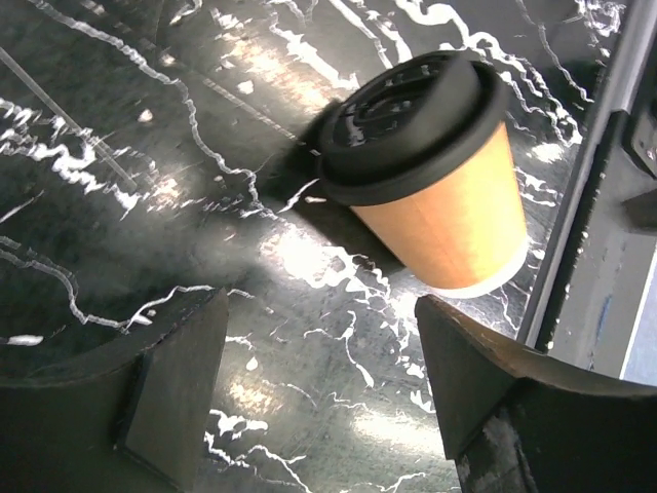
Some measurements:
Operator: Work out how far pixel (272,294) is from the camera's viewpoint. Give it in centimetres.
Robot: 20.6 centimetres.
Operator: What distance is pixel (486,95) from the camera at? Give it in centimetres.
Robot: 15.4 centimetres.
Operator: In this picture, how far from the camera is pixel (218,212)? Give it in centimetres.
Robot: 19.0 centimetres.
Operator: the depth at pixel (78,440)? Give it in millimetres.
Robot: 60 millimetres.
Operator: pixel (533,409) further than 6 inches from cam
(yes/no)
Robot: No.
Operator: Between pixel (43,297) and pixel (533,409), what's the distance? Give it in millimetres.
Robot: 174 millimetres.
